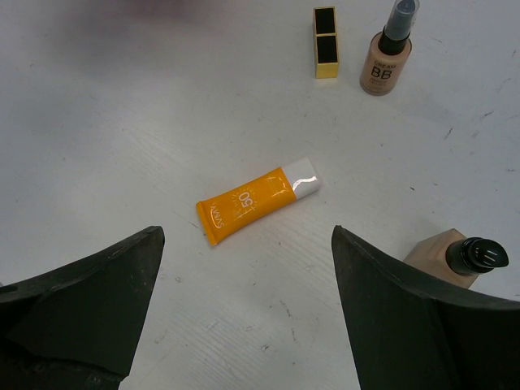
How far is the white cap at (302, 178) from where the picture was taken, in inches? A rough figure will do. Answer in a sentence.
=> The white cap at (302, 178) sits 12 inches from the camera.
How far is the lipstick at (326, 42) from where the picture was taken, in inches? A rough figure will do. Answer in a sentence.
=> The lipstick at (326, 42) sits 13 inches from the camera.
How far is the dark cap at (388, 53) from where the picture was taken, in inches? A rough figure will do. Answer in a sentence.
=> The dark cap at (388, 53) sits 11 inches from the camera.
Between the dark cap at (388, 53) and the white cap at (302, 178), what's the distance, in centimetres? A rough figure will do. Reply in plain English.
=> Straight-line distance, the dark cap at (388, 53) to the white cap at (302, 178): 13 centimetres.
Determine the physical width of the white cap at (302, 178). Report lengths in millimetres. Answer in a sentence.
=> For the white cap at (302, 178), the width is 26 millimetres.
